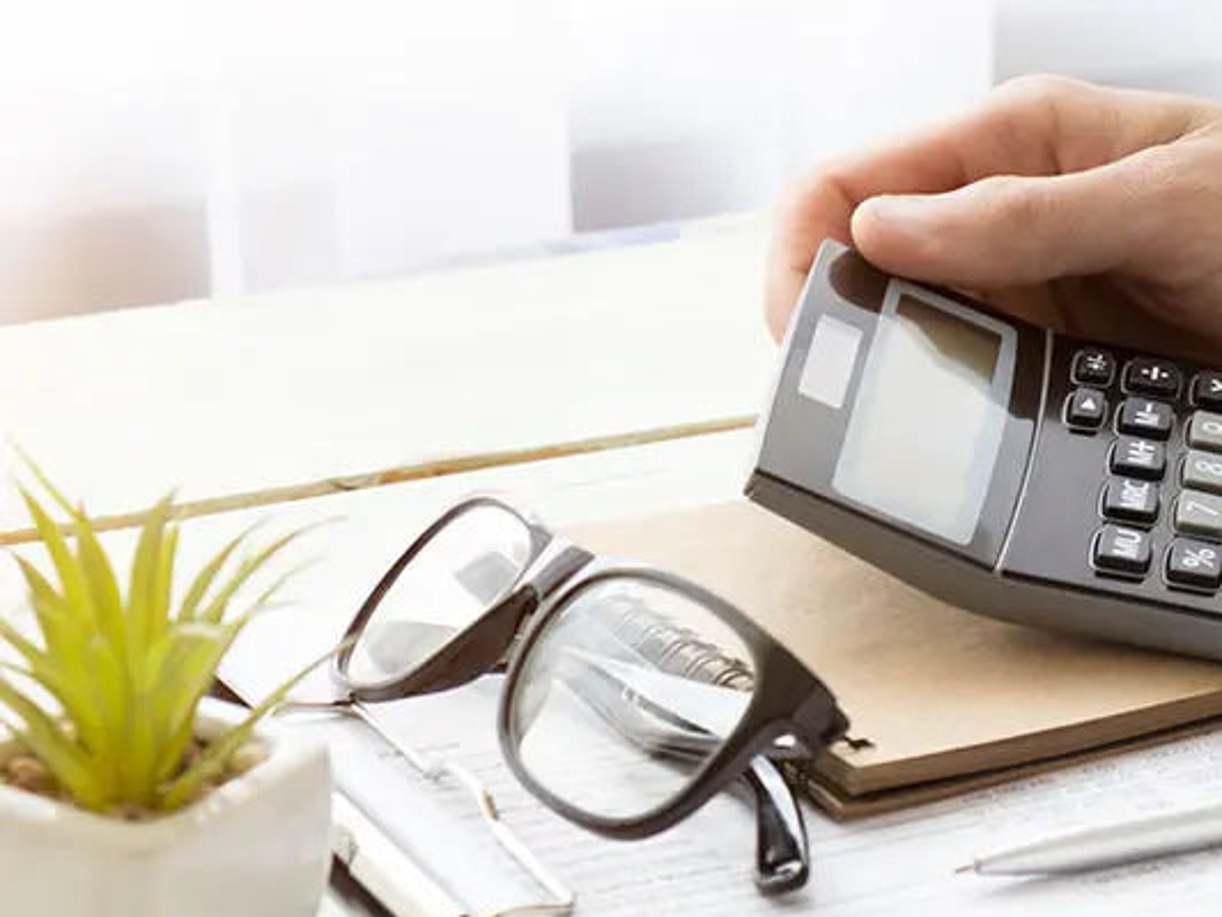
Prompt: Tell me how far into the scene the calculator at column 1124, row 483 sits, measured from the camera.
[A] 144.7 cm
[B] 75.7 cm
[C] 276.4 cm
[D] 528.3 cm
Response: [B] 75.7 cm

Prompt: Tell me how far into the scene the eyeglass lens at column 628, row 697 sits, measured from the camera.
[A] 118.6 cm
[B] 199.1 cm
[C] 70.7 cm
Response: [C] 70.7 cm

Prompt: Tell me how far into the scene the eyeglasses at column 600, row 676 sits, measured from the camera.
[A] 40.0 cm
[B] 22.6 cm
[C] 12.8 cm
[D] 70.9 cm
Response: [D] 70.9 cm

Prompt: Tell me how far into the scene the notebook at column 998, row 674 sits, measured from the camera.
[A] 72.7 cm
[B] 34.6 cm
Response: [A] 72.7 cm

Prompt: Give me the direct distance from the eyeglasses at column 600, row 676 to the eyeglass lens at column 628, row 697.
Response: 0.6 cm

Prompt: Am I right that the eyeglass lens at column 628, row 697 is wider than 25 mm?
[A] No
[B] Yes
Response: [B] Yes

